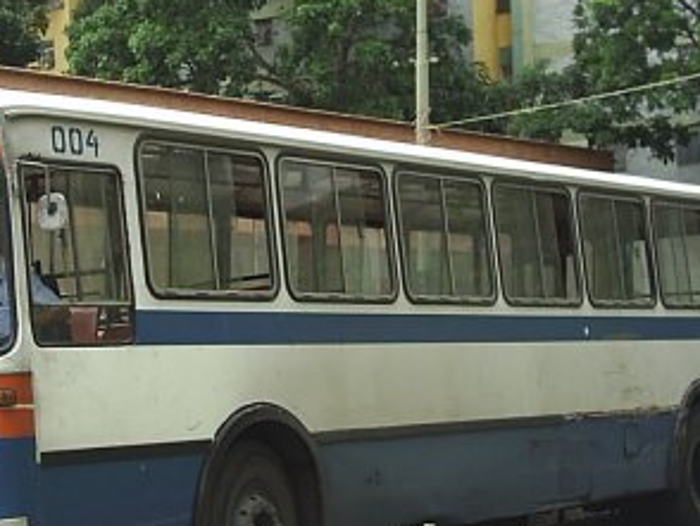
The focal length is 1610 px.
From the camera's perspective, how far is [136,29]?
115 ft

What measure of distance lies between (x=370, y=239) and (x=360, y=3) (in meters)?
24.3

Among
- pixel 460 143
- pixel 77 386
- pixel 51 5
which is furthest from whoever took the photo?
pixel 51 5

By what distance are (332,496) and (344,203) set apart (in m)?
1.96

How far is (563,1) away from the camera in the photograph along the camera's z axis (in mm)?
46902

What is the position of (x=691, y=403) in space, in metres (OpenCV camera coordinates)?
(3.04, 1.25, 14.47)

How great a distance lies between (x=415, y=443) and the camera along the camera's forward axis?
11129 mm

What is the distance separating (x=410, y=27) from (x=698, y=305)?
2198 cm

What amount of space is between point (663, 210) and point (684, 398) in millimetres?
1677

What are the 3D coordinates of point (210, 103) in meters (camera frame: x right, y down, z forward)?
(-2.11, -2.41, 24.26)

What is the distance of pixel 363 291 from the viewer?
10.9 m

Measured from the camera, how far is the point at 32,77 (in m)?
22.0

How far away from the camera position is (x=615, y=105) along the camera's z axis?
35.2m

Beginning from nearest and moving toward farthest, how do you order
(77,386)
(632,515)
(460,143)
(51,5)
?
(77,386)
(632,515)
(460,143)
(51,5)

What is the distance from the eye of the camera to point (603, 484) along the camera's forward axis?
13.2 meters

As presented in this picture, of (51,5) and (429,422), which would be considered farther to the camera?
(51,5)

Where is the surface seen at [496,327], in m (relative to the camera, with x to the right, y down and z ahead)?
(1.10, 0.48, 12.14)

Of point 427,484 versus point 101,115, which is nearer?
point 101,115

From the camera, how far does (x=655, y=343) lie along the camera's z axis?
14076 millimetres

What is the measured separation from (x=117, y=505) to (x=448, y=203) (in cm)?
406

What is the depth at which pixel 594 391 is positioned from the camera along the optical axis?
13140mm

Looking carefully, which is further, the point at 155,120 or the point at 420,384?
the point at 420,384

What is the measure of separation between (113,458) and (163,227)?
1.40 meters
